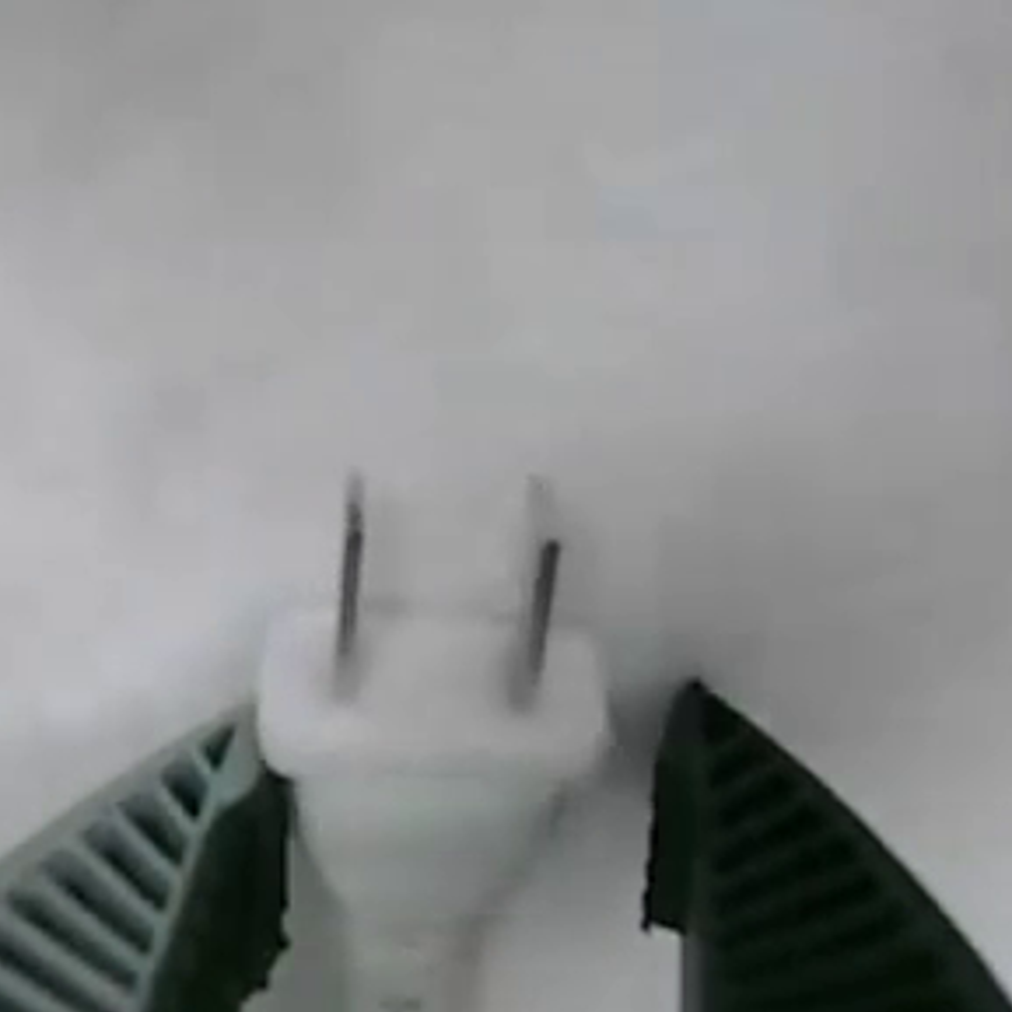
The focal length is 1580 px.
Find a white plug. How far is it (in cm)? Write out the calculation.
Location: (428, 737)
Opposite edges: (298, 804), (605, 708)
Size in pixels = sqrt((605 - 298)^2 + (804 - 708)^2) = 322 px
Actual size: about 2.3 cm
Distance from the camera = focal length * actual size / size in pixels = 1580 * 2.3 / 322 = 11.3 cm
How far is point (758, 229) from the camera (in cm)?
10.3
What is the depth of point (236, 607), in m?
0.116
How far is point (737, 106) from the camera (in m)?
0.099
